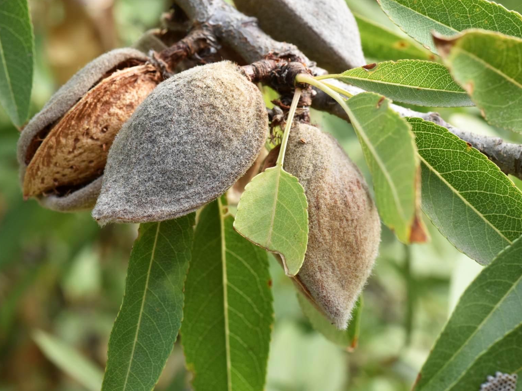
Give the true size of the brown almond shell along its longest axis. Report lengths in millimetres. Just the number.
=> 36
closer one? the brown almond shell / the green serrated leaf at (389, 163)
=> green serrated leaf
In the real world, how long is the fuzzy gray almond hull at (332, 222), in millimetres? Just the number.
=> 38
